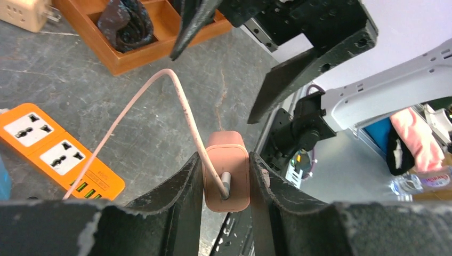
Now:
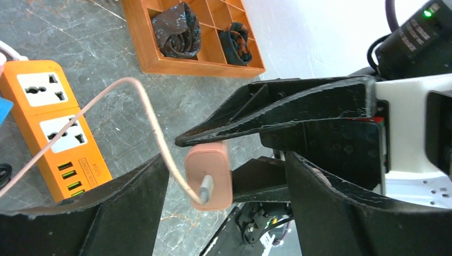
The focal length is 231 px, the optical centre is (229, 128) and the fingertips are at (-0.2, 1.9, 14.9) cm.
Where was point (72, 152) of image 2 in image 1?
[76, 169]
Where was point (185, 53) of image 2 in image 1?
[141, 41]
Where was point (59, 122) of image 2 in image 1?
[55, 150]
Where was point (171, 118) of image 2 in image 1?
[158, 105]
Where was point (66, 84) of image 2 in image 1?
[47, 116]
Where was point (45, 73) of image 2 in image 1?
[25, 115]
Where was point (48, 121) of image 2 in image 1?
[46, 153]
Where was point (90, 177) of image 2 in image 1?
[100, 183]
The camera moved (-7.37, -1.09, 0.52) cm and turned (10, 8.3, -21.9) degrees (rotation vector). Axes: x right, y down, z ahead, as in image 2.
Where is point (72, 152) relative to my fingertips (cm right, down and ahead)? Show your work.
Same point in image 1: (76, 169)
Lens distortion: small
Corrected for the turn = (76, 169) rotated by (-10, -8.3, 21.9) degrees = (5, 141)
Shift in x = 5 - 72 = -67 px
Pixels from centre = 5 - 229 = -224 px
Depth = (focal length * move right - pixels from centre * move ahead) / shift = (231 * (-7.37) - (-224) * 0.52) / (-67) = (-1702.47 - (-116.48)) / (-67) = -1585.99 / (-67) = 23.7 cm
Right of the camera ~ -16.4 cm
Down from the camera ~ 2.4 cm
From the fingertips = (right, down, depth) - fingertips = (-16.4, 2.4, 23.7) - (-0.2, 1.9, 14.9) = (-16.2, 0.5, 8.8) cm
Would closing now pinch that exact spot? no
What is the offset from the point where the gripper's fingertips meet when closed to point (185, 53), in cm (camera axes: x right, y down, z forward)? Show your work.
Same point in image 1: (141, 41)
Lens distortion: small
Corrected for the turn = (141, 41) rotated by (-10, -8.3, 21.9) degrees = (140, 48)
Shift in x = 140 - 185 = -45 px
Pixels from centre = 140 - 229 = -89 px
Depth = (focal length * move right - pixels from centre * move ahead) / shift = (231 * (-7.37) - (-89) * 0.52) / (-45) = (-1702.47 - (-46.28)) / (-45) = -1656.19 / (-45) = 36.8 cm
Right of the camera = (x - centre x) * depth / focal length = (185 - 229) * 36.8 / 231 = -7.0 cm
Down from the camera = (y - centre y) * depth / focal length = (53 - 128) * 36.8 / 231 = -11.9 cm
From the fingertips = (right, down, depth) - fingertips = (-7.0, -11.9, 36.8) - (-0.2, 1.9, 14.9) = (-6.8, -13.8, 21.9) cm
Would closing now pinch that exact spot? no
